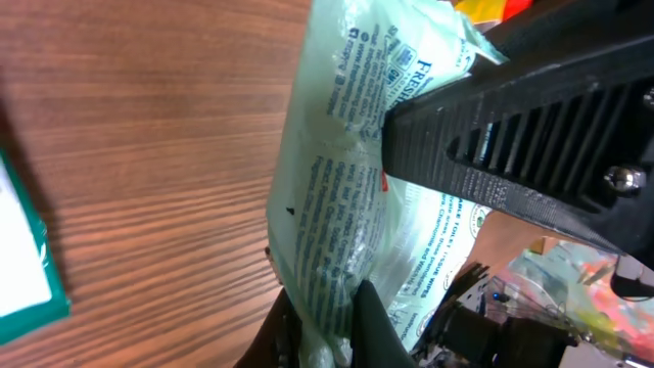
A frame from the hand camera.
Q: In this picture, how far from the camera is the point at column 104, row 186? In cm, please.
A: 18.0 cm
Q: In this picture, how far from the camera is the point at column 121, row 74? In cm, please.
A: 17.5 cm
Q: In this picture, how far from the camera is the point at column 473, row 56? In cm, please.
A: 7.8 cm
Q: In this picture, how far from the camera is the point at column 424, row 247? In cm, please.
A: 9.9 cm
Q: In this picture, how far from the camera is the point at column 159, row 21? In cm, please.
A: 18.2 cm
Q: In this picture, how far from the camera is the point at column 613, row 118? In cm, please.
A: 7.7 cm
